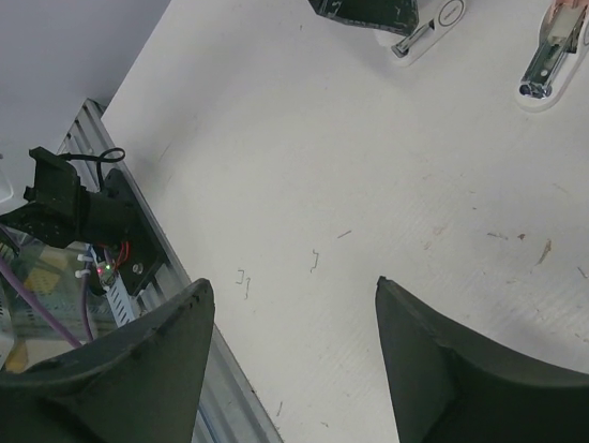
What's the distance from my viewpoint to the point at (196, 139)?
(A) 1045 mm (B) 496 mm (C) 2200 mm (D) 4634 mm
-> (B)
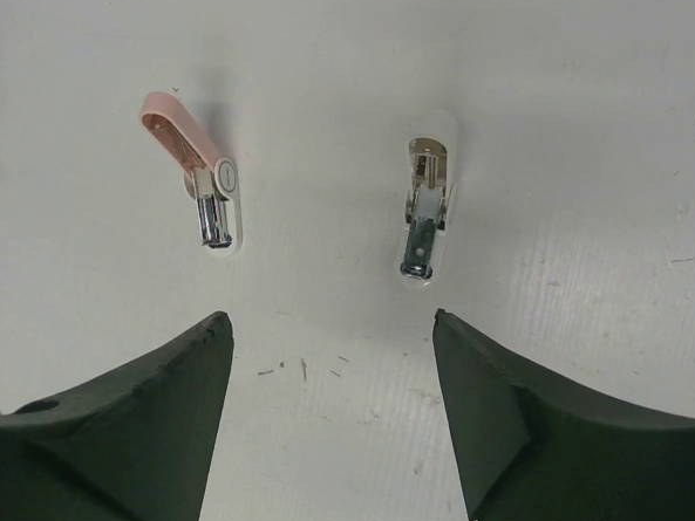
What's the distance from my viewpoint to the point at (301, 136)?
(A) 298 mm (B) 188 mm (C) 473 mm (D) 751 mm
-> (A)
